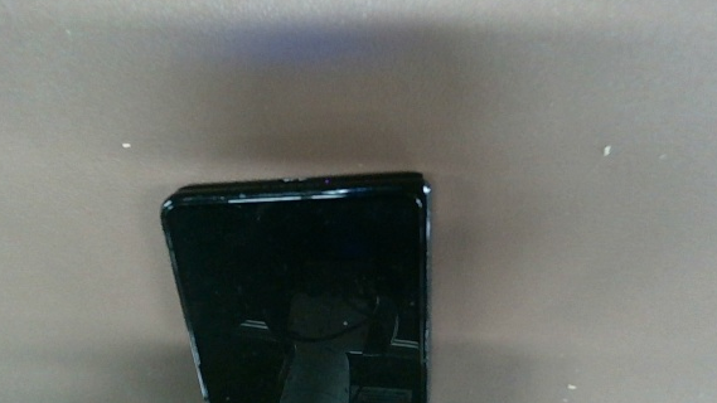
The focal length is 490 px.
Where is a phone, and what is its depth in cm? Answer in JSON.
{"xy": [303, 272], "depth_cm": 13.3}
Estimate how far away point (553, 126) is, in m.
0.125
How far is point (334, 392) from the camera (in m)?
0.148
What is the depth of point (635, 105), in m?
0.123
